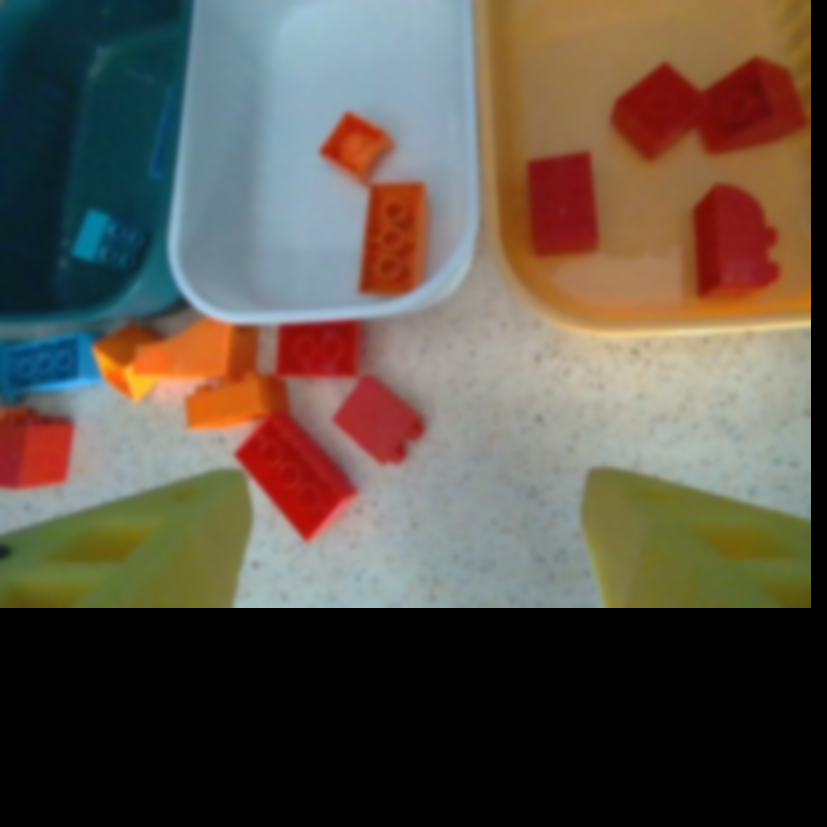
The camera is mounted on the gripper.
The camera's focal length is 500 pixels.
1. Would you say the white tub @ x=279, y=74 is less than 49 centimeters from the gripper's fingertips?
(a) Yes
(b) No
a
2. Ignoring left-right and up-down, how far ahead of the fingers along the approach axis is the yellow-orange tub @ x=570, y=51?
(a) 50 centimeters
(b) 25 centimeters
b
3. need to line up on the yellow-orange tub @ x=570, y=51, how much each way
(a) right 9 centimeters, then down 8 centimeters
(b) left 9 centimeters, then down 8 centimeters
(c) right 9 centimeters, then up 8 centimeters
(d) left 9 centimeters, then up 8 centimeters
c
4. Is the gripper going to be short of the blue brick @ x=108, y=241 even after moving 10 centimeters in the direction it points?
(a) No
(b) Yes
b
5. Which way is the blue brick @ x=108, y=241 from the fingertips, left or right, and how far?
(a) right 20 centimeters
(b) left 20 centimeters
b
